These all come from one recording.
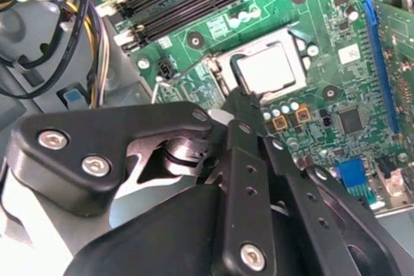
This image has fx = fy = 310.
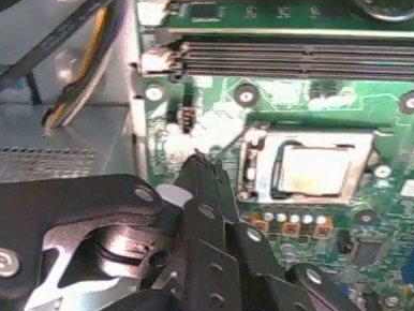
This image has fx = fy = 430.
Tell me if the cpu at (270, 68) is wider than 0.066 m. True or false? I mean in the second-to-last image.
false
